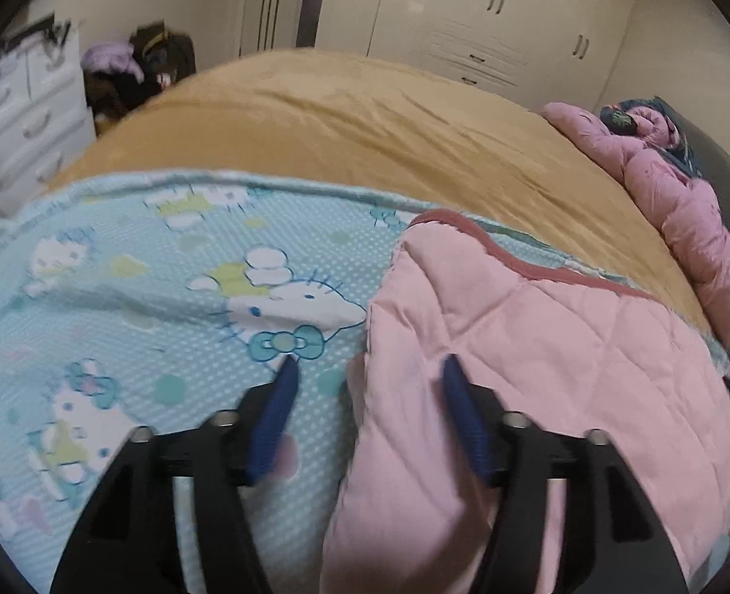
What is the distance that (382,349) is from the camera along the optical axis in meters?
0.120

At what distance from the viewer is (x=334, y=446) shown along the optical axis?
6.25 inches

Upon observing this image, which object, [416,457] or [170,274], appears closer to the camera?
[416,457]

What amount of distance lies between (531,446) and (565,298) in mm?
140

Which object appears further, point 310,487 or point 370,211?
point 370,211

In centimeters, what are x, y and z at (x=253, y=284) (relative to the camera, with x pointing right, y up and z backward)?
(-8.3, 0.9, -21.0)

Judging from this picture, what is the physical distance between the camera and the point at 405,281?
0.145m

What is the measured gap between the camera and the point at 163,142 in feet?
1.008

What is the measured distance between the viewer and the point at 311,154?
0.339 m

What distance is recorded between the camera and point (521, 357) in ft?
0.442

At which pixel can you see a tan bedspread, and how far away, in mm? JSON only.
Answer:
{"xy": [370, 126], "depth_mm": 425}

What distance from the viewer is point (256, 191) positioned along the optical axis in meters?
0.274

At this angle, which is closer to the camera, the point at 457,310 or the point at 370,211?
the point at 457,310

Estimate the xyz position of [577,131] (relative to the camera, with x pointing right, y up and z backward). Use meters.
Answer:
(0.930, 0.714, -0.899)

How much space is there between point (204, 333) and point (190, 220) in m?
0.120

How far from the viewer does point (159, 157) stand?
0.283 meters

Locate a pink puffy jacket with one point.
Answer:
(684,199)

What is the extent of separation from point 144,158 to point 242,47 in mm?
2839

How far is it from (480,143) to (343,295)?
18.87 inches
